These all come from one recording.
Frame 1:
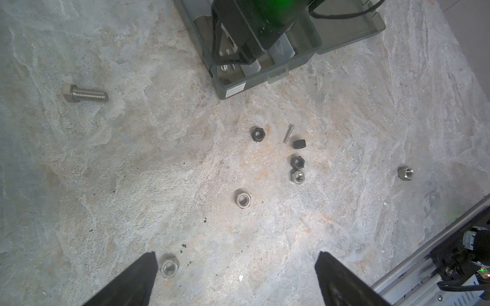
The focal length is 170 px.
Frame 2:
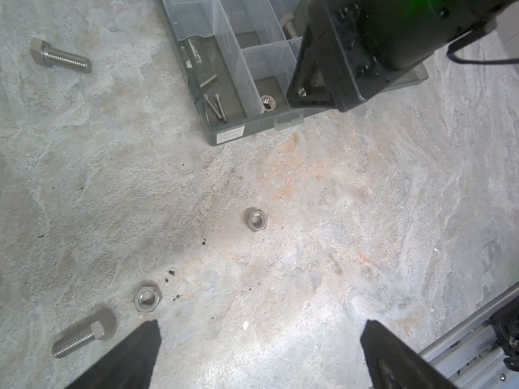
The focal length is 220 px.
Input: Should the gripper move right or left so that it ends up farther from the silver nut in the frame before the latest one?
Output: Left
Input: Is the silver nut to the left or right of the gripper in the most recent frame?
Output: Left
